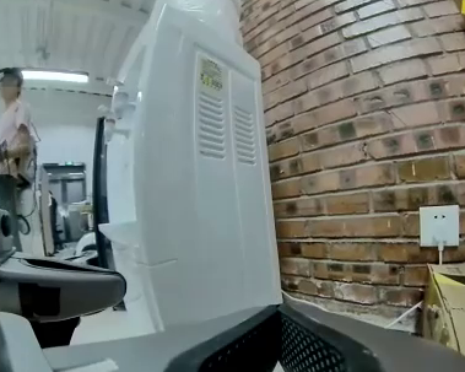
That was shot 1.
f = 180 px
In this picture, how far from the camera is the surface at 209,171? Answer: 30.5 cm.
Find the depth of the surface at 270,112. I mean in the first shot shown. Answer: 59.5 cm.
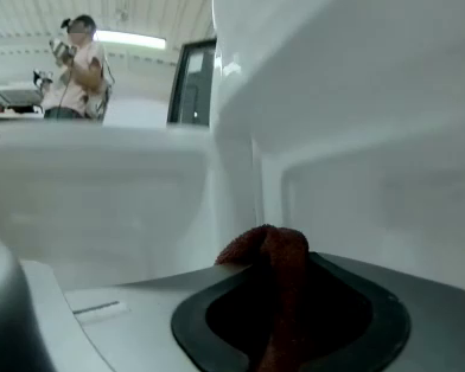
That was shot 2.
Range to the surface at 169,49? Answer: 291.3 cm.
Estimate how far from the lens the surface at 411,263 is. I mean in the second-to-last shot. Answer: 26.1 cm.
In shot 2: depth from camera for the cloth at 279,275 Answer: 8.7 cm.
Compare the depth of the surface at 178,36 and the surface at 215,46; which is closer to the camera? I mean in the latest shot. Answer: The surface at 215,46.
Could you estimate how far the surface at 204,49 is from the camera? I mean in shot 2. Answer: 72.5 cm.
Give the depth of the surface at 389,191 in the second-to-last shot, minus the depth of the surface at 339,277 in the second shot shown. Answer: 25.3 cm.
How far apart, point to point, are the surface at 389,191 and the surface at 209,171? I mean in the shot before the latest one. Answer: 38.2 cm.
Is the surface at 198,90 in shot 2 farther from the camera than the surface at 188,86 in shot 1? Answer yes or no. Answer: Yes.
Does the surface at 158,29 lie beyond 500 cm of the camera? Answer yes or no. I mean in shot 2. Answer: No.
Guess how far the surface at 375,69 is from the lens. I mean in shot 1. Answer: 34.4 cm.
